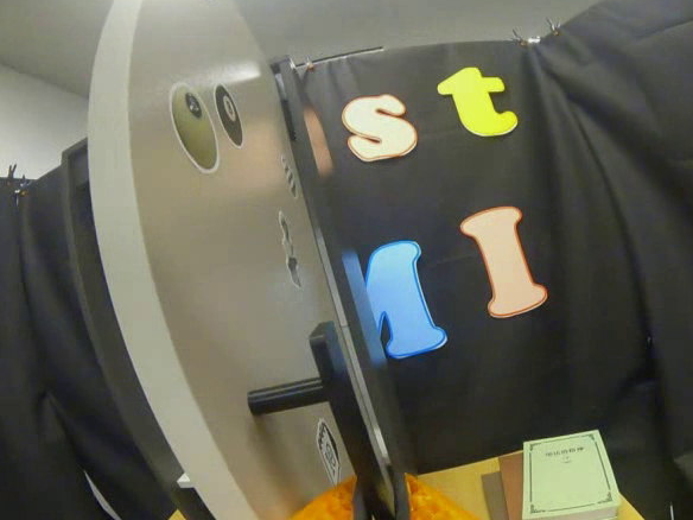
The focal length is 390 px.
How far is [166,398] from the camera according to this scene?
0.091 meters

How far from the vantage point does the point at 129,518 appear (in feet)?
2.086

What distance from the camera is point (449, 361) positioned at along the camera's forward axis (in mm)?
882

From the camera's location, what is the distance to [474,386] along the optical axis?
34.29 inches

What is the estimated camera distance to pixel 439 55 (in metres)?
1.006

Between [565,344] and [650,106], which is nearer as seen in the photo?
[650,106]

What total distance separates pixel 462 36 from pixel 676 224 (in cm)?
92.7

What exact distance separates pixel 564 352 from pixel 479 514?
1.725 ft

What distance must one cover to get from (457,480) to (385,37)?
1.471 metres

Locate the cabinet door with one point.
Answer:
[178, 276]

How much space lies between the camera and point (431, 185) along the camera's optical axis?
0.945 m

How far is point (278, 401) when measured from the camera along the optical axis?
118 mm

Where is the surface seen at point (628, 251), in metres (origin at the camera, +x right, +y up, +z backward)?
(0.682, 0.056, -0.745)

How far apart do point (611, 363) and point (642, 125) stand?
69.8 cm

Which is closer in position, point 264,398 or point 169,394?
point 169,394

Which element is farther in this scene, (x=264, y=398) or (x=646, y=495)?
(x=646, y=495)

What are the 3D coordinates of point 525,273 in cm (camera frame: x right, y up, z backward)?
(45.1, -2.7, -88.7)

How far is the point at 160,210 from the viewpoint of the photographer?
0.344 feet
